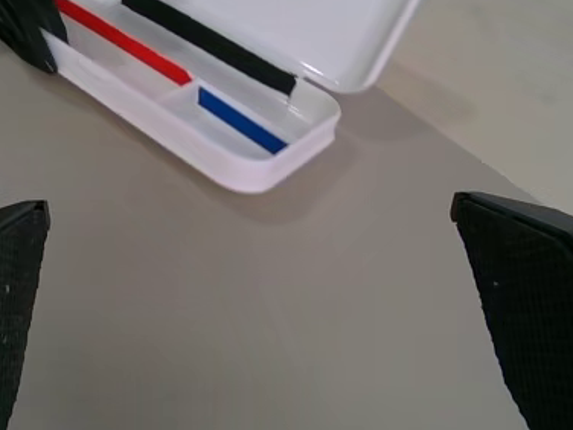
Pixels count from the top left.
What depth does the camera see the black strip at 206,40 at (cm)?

around 35.5 cm

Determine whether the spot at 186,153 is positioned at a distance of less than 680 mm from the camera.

yes

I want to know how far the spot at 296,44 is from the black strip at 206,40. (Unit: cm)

around 5.7 cm

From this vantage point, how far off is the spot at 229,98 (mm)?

around 324 mm

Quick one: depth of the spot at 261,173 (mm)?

around 270 mm

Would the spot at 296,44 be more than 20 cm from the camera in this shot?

yes

